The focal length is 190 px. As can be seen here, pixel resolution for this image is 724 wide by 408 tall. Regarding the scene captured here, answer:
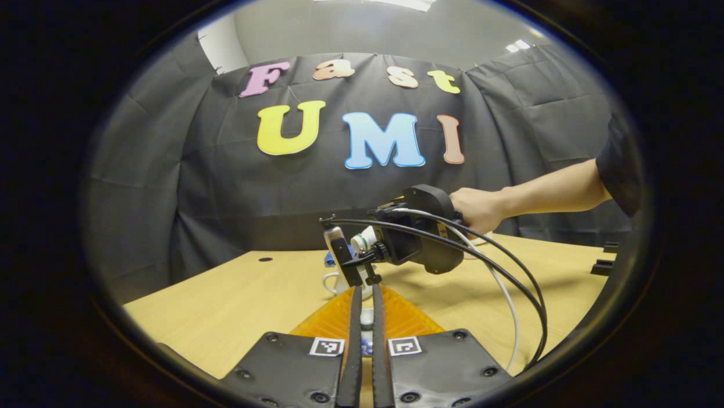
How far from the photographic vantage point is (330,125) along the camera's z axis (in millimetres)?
808

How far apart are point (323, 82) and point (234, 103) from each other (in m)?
0.568

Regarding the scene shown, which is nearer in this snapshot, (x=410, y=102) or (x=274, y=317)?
(x=274, y=317)

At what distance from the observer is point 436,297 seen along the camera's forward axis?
0.315 metres

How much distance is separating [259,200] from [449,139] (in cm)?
101.4

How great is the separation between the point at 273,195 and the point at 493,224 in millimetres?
809

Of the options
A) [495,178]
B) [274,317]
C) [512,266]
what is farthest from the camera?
[495,178]

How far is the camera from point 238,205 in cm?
74.9

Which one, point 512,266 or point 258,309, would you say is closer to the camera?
point 258,309

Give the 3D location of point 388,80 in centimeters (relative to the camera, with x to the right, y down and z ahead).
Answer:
(15.0, -82.7, 85.4)

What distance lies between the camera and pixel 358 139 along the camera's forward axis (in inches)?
31.99

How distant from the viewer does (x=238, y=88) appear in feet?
2.537

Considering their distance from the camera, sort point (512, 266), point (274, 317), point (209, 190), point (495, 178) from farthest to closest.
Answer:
point (495, 178)
point (209, 190)
point (512, 266)
point (274, 317)

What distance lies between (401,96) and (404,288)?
1.015 metres

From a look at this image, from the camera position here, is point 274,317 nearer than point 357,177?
Yes

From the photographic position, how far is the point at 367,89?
83.9cm

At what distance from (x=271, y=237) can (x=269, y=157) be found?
0.425 metres

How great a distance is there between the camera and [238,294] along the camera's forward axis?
333mm

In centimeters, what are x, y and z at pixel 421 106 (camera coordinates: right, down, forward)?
(32.7, -60.8, 85.5)

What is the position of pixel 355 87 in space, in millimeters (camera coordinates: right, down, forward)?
(-38, -733, 836)

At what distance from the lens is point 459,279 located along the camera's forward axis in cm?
37.6

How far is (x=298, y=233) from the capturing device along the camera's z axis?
790mm

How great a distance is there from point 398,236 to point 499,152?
105.0cm
